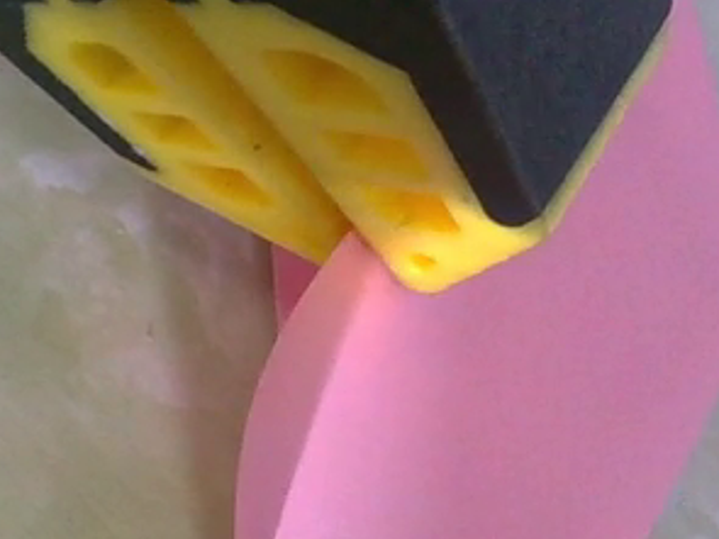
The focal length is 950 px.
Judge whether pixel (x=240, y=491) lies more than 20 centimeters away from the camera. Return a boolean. False
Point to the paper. (x=532, y=430)
